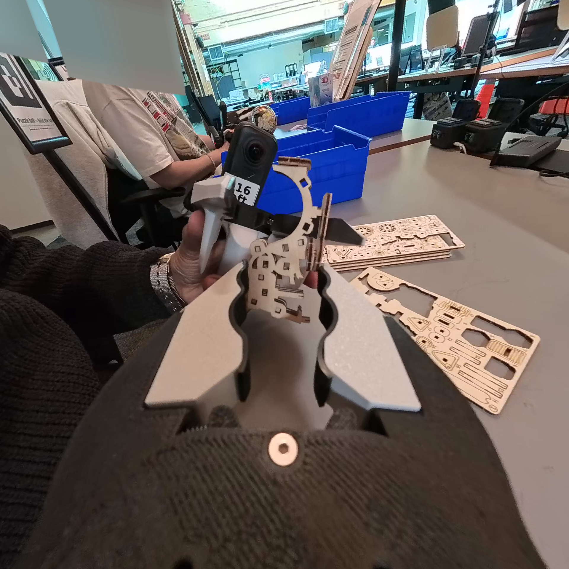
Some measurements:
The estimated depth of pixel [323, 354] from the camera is 7.6 cm.
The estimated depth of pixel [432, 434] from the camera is 5.6 cm.
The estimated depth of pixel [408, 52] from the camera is 416.8 cm.
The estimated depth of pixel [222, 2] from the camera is 433.7 cm.
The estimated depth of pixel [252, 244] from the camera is 13.4 cm.
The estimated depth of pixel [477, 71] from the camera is 160.5 cm.
